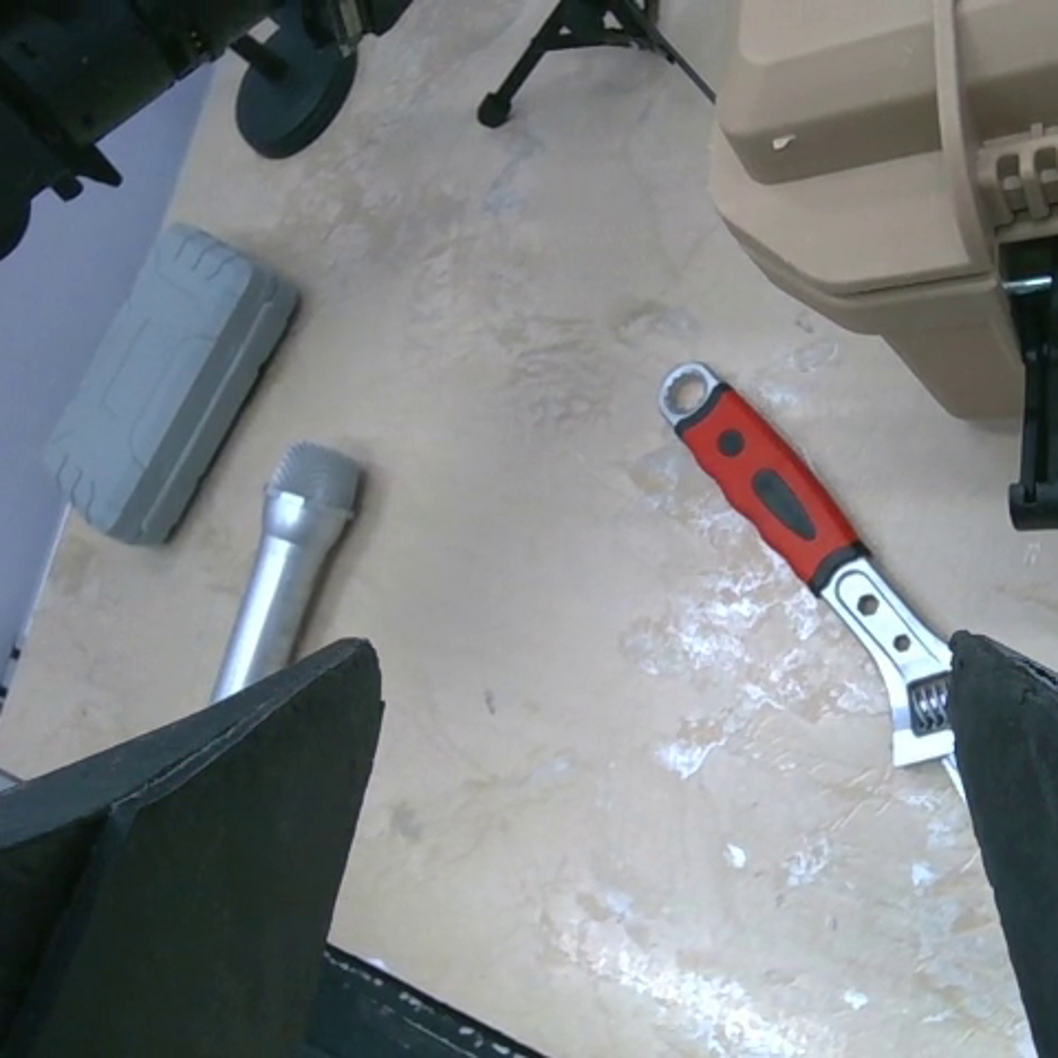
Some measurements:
In the real world, the longest dimension of the grey case is about 197 mm.
The depth of the silver microphone is 524 mm.
The red-handled wrench appears at a camera distance of 412 mm.
The tan toolbox is at a depth of 203 mm.
